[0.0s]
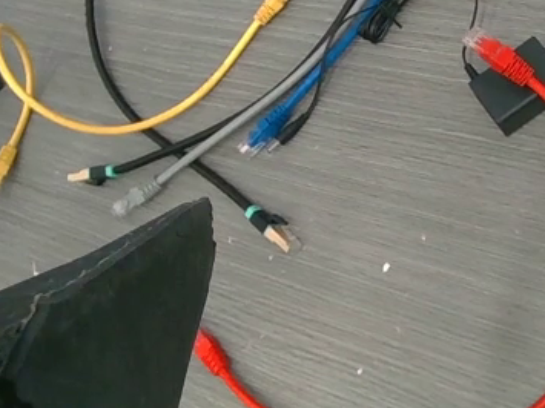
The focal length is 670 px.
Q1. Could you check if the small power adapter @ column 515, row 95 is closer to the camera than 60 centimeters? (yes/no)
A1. Yes

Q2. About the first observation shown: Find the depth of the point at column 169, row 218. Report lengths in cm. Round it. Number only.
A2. 14

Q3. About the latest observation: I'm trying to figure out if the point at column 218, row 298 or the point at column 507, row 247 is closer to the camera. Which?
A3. point at column 507, row 247

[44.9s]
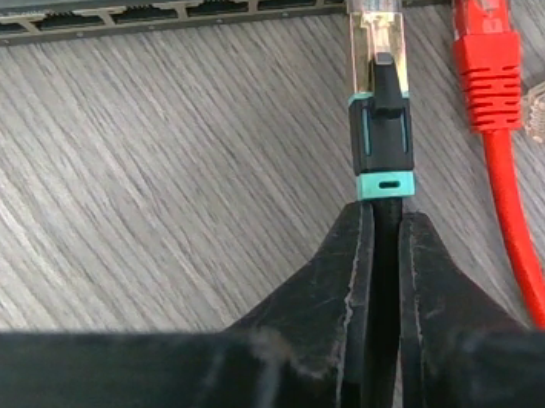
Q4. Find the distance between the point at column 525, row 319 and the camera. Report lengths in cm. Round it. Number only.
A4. 15

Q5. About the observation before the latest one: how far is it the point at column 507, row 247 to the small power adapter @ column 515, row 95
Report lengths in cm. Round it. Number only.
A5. 9

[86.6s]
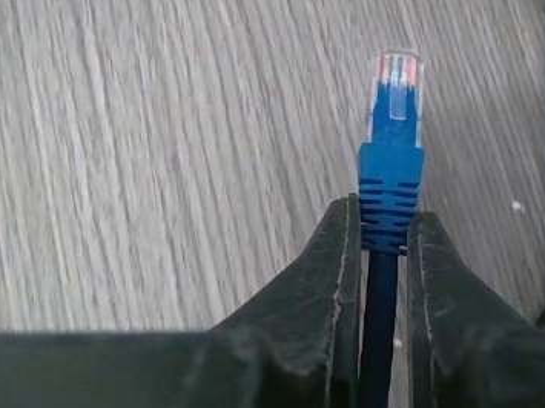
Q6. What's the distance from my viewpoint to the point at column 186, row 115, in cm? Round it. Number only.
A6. 18

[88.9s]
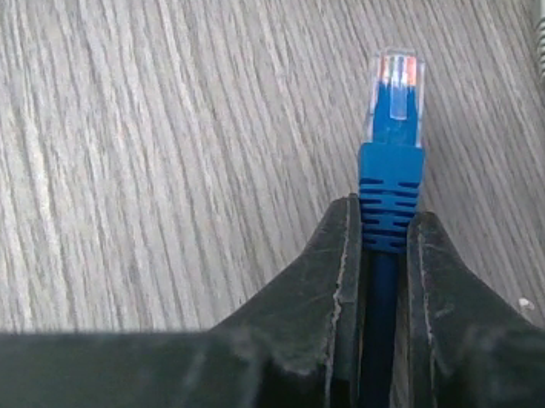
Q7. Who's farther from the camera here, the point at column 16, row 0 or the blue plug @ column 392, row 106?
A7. point at column 16, row 0

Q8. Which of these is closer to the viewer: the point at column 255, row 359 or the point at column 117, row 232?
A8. point at column 255, row 359

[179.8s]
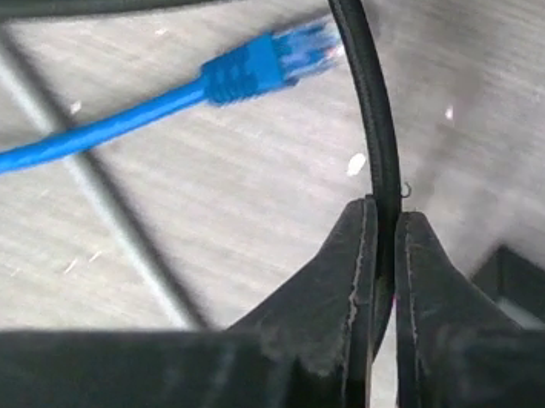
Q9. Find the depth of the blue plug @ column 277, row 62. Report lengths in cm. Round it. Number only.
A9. 16

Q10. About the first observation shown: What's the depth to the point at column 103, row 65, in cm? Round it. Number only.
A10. 57

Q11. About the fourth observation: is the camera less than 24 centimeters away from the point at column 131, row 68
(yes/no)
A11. Yes

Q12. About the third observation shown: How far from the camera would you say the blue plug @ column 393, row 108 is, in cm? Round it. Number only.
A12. 14

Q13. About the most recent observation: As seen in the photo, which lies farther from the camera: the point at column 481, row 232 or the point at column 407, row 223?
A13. point at column 481, row 232

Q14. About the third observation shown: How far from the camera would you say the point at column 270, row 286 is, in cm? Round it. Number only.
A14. 10

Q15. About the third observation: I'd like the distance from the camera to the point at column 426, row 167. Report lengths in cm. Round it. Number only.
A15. 17

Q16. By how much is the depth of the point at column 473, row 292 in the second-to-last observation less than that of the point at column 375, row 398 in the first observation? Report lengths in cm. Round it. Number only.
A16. 30

